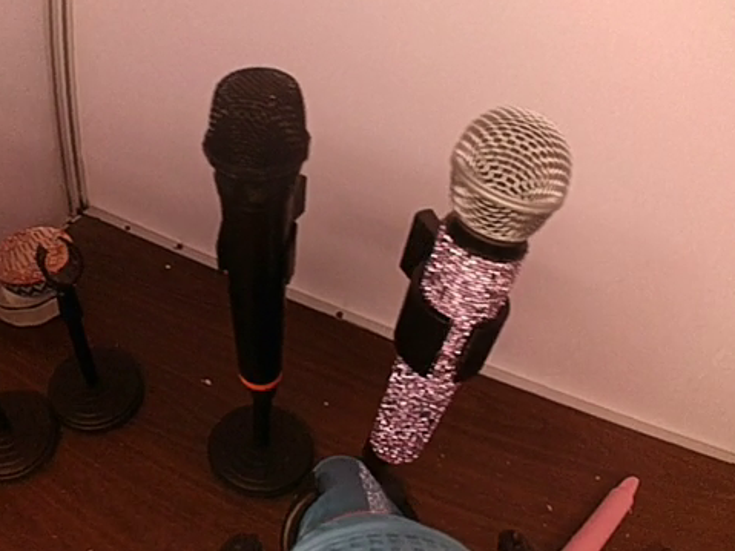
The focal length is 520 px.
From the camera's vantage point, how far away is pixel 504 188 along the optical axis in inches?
7.43

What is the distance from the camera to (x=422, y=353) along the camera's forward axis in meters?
0.254

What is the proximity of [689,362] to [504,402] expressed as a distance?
0.834 ft

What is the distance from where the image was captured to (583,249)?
1.824ft

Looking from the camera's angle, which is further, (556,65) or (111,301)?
(111,301)

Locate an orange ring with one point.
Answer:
[261, 384]

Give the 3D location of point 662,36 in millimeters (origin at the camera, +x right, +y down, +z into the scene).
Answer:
(279, -228, 405)

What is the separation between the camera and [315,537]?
3.28 inches

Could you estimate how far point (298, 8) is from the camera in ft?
1.686

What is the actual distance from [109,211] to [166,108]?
9.67 inches

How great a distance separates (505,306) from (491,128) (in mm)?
89

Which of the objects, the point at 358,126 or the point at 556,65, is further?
the point at 358,126

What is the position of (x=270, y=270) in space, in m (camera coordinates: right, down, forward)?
(-0.053, -0.003, 0.283)

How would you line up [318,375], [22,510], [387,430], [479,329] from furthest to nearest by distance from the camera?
[318,375] → [22,510] → [387,430] → [479,329]

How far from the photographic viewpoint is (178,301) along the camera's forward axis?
0.661 meters

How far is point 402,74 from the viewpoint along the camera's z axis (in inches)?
20.48

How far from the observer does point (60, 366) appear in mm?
519

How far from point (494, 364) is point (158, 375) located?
1.419 ft
